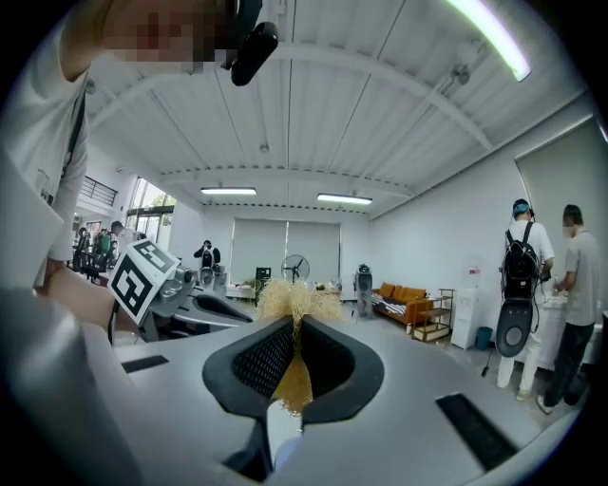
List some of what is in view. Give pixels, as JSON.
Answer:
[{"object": "sponge", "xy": [295, 301]}]

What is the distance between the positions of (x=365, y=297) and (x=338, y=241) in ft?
6.210

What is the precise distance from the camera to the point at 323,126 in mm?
1494

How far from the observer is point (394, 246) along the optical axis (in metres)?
3.314

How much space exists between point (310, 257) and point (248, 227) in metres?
2.049

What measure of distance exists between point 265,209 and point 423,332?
4.547 m

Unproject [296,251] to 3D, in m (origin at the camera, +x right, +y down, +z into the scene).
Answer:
(-0.190, 0.224, 4.165)

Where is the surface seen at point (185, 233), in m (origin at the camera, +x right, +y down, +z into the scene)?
(-3.739, -0.332, 3.815)

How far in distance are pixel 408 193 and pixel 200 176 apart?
4215 millimetres

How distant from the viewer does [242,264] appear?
3.998 meters

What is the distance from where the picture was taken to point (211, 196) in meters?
3.385

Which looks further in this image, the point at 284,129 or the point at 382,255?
the point at 382,255

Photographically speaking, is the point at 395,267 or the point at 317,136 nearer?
the point at 317,136

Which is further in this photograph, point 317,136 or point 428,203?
point 428,203

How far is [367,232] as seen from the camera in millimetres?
4341

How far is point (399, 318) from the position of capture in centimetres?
219.0

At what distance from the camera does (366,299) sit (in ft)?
9.525

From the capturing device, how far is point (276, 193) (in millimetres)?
3368
